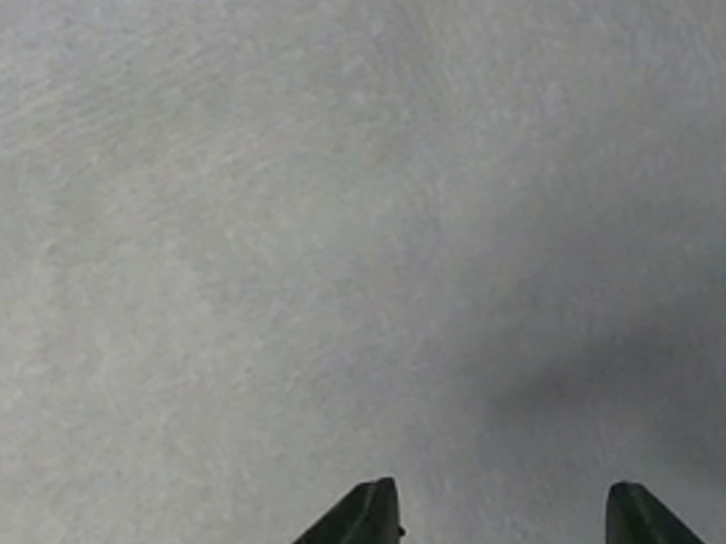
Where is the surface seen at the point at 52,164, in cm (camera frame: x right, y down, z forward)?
(-4.9, -1.7, 17.8)

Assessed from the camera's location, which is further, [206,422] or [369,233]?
[206,422]

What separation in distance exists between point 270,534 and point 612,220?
0.286 feet

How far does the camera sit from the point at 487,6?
14.5 cm

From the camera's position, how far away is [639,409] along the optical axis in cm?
15.8

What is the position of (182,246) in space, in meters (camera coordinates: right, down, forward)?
(-0.028, -0.004, 0.175)

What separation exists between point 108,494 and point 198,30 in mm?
89

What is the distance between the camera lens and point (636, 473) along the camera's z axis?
0.530 ft

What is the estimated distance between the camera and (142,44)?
165mm

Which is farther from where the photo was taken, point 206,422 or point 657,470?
point 206,422

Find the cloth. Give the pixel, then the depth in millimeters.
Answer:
[572, 102], 145 millimeters

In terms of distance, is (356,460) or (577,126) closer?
(577,126)

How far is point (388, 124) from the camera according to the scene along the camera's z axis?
0.512ft

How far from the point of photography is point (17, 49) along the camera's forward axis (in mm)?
173

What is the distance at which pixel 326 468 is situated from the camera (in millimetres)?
182

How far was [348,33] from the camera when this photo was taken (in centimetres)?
15.3

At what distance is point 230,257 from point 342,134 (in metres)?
0.03
